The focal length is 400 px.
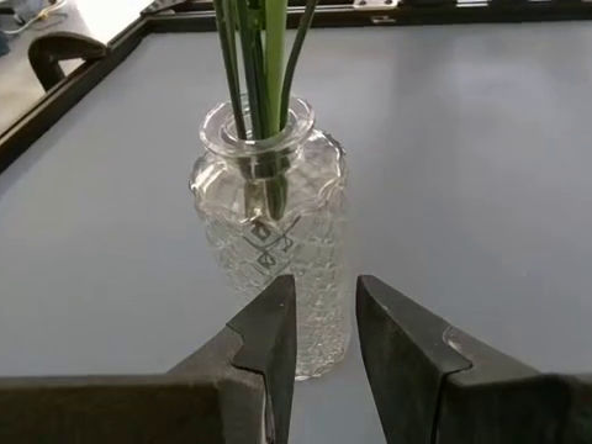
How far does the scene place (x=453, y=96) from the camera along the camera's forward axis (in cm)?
34.9

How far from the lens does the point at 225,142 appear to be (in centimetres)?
12.1

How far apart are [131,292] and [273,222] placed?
0.15m

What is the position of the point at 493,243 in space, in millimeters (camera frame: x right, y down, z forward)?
(118, 13, 239)

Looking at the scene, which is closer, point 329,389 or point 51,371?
point 329,389

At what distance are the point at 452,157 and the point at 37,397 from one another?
0.988 ft

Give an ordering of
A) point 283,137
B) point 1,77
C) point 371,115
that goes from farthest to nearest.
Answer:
point 1,77, point 371,115, point 283,137

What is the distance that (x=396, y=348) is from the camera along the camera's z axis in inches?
2.95

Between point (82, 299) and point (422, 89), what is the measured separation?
321 mm

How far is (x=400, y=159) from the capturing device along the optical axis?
0.984 ft

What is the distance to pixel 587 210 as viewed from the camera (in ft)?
0.81

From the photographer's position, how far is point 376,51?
1.386ft

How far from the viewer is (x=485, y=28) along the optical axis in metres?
0.43

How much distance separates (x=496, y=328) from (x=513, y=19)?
0.38 meters

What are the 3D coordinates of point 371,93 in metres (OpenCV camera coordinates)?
(0.069, -0.118, 0.368)

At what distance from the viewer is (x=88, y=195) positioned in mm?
314

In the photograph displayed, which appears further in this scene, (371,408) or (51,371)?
(51,371)
